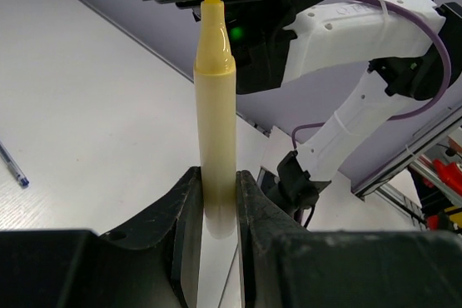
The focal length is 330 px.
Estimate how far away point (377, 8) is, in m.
0.329
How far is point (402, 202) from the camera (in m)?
1.030
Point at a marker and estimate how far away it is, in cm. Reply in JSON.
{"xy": [215, 67], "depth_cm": 10.7}
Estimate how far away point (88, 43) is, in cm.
68.5
